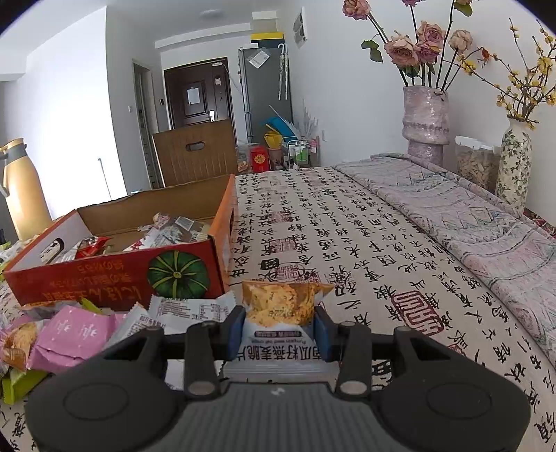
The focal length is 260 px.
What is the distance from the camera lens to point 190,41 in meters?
3.16

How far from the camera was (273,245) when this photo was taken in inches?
12.58

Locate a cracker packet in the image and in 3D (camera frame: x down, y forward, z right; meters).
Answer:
(283, 306), at (0.026, 0.123, 0.002)

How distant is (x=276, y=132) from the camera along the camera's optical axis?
8.287 ft

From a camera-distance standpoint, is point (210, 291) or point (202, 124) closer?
point (210, 291)

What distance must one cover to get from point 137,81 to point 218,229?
390.5 centimetres

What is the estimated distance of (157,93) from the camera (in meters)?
3.32

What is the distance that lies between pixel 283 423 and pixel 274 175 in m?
0.64

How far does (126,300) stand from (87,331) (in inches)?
2.77

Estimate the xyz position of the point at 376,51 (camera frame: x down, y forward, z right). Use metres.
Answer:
(-0.476, 0.449, 0.234)

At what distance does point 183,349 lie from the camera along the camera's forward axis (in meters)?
0.08

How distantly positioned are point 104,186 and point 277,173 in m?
2.59

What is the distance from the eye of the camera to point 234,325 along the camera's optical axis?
0.10m

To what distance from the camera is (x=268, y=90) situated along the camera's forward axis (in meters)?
2.54

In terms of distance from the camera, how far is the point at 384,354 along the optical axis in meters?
0.08

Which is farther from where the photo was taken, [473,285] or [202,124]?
[202,124]

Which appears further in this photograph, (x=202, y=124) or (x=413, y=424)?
(x=202, y=124)

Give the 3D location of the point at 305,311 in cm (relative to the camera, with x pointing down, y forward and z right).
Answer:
(2.9, 12.2, 1.3)
